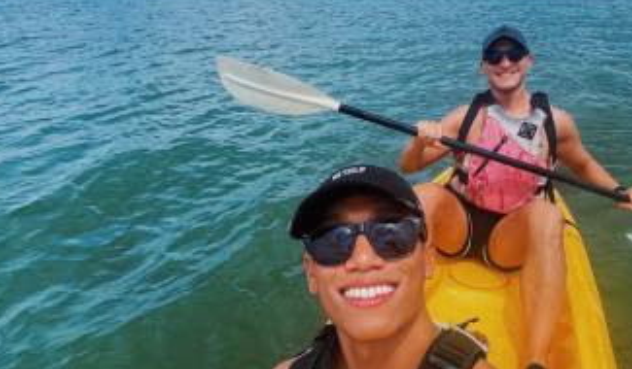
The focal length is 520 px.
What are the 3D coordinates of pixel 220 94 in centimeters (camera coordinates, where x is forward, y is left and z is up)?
(1396, 247, 241)

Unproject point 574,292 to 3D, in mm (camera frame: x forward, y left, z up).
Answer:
(3720, -1902, -788)

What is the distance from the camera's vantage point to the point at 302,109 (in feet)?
17.3

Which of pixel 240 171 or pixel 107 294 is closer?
pixel 107 294

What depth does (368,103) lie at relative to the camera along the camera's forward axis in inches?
499

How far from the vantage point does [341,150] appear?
9.65 metres

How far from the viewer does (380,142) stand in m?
10.0

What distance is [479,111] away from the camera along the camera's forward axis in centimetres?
447

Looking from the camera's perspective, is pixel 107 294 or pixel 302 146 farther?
pixel 302 146

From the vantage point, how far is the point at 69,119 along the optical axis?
12120mm

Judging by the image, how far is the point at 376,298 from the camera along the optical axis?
6.34 ft

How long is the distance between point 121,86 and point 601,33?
20.9 meters

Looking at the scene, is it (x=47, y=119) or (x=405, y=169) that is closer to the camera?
(x=405, y=169)

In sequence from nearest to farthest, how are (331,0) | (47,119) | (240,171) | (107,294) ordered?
(107,294)
(240,171)
(47,119)
(331,0)

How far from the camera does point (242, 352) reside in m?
5.00

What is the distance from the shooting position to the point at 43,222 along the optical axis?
7416 mm

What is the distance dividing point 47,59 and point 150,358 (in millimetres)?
18729

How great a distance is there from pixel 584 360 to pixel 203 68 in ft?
52.1

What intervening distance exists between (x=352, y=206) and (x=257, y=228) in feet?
16.8

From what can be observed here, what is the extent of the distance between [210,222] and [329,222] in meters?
5.46

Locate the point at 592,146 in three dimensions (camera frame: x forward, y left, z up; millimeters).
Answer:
(9064, -5011, 690)

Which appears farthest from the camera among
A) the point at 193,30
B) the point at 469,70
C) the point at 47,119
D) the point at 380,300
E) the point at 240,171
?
the point at 193,30

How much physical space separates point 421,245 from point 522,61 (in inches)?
109
